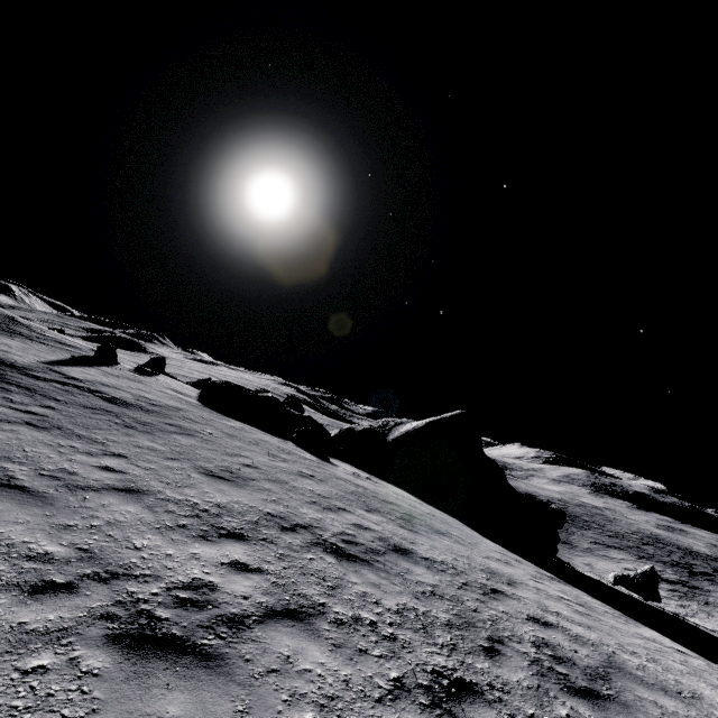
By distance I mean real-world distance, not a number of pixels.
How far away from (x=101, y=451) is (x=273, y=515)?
438 centimetres

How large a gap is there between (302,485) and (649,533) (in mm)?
68946

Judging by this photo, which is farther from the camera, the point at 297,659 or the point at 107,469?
the point at 107,469

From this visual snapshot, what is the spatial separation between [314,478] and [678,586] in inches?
1867

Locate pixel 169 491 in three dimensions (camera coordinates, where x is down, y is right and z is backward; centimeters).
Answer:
(273, -388, -736)

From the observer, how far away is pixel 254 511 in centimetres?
777

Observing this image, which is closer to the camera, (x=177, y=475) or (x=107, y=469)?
(x=107, y=469)

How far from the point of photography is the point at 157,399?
1717 cm

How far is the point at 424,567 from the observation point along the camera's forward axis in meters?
7.90

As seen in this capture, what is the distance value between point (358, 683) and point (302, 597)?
1531 mm

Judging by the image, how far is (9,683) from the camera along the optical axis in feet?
9.21

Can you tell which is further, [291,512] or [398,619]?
[291,512]

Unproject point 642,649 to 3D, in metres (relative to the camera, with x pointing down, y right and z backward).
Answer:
(6.22, 6.07, -7.70)

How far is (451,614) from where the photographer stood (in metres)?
6.16

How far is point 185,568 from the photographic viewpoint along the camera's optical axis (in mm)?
4996

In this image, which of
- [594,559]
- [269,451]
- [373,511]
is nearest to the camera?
[373,511]

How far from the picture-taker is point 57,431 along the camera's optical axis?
8844 millimetres

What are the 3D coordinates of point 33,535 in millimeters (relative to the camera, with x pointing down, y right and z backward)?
(2290, -4223, -4652)

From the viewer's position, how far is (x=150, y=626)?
149 inches

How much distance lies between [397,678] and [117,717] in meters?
2.88

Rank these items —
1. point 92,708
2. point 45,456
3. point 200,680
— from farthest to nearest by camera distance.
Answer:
point 45,456 > point 200,680 > point 92,708

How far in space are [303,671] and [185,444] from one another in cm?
880

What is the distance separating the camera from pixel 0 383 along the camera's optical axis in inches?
454
